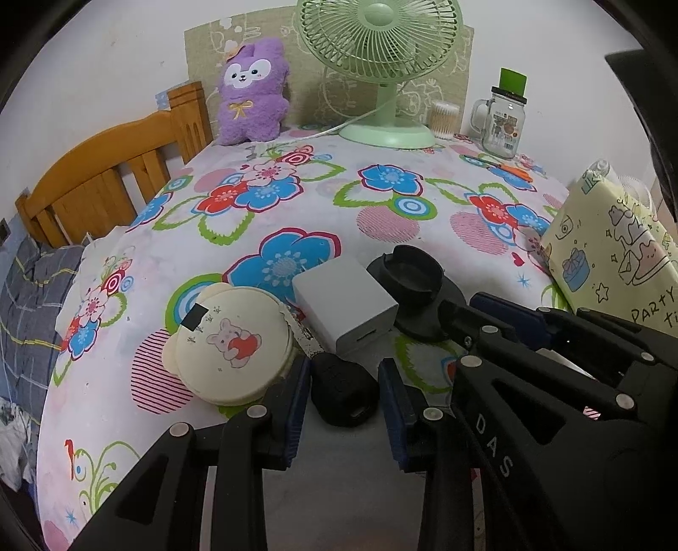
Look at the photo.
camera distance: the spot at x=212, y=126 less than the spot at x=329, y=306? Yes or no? No
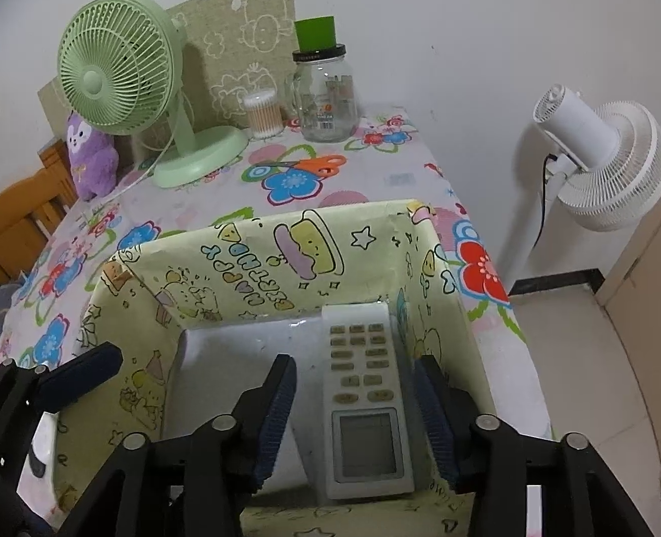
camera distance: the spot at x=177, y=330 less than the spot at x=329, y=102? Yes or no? Yes
